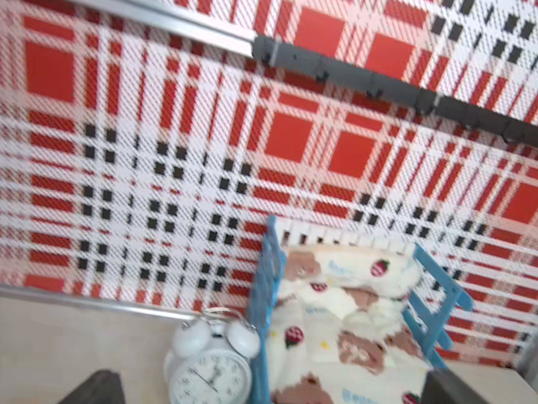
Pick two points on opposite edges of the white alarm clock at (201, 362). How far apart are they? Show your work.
Physical span ≈ 11.0 cm
Opposite edges: (166, 355), (251, 374)
Apparent span = √((251 - 166)² + (374 - 355)²) = 87 px
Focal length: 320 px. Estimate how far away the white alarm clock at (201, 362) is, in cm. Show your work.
Depth = focal length × physical span / apparent span = 320 × 11.0 / 87 = 40.5 cm
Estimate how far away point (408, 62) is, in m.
0.494
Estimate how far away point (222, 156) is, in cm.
54.3
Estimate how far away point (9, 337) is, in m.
0.461
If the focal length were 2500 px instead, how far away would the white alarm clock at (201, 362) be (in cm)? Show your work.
Depth = focal length × physical span / apparent span = 2500 × 11.0 / 87 = 316.1 cm
